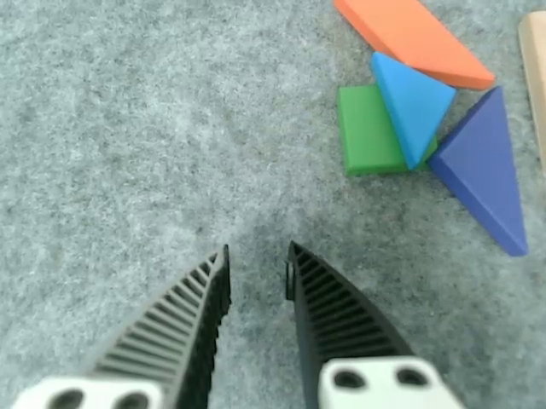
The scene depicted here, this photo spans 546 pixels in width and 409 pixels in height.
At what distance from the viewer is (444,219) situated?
146mm

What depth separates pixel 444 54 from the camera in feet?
0.47

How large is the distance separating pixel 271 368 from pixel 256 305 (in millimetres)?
22

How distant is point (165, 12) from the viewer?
0.564ft

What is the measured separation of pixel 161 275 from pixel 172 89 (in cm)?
7.8

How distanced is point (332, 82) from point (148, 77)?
78 millimetres

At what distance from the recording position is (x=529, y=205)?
0.15m

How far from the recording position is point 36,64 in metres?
0.17

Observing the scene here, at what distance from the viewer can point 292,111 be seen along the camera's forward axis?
0.16 meters

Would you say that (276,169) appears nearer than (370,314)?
No

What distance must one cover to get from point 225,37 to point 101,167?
7.6 cm

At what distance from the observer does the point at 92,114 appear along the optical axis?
163 millimetres

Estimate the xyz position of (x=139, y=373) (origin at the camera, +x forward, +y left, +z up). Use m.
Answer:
(0.080, 0.027, -0.033)

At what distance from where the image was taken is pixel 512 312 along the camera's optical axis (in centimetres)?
13.8

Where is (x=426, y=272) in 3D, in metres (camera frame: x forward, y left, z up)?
(0.142, -0.057, -0.022)

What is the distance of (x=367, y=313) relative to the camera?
0.10 metres

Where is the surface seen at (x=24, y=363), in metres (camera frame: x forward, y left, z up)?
(0.142, 0.091, -0.056)

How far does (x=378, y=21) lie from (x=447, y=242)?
8.9cm

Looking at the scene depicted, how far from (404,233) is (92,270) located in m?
0.12

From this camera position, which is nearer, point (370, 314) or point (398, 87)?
point (370, 314)
